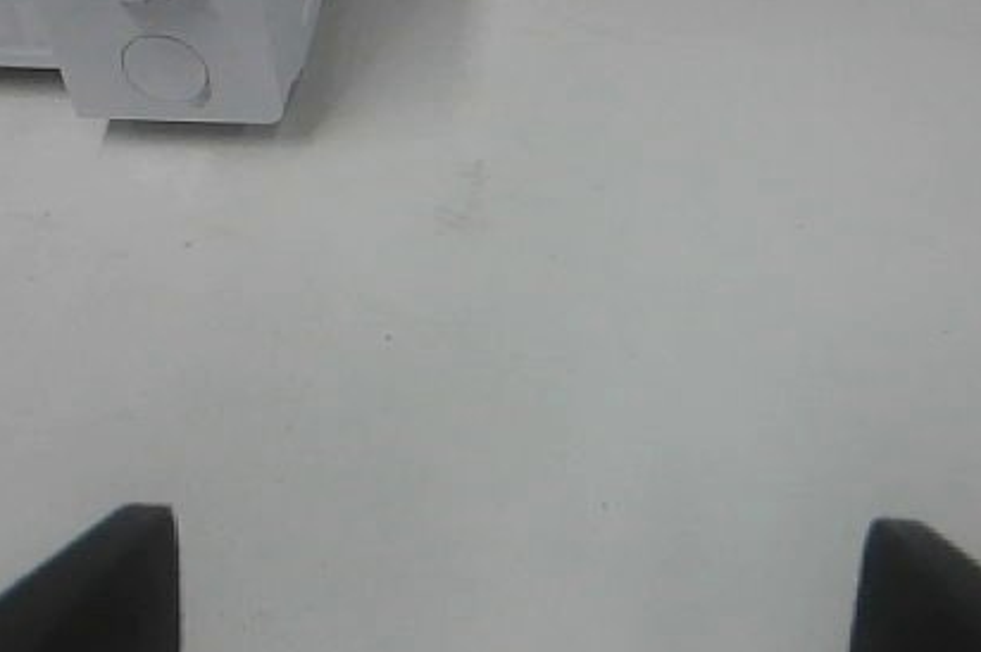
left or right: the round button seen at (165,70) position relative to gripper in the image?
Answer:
Left
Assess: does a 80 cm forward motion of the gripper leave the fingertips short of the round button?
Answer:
No
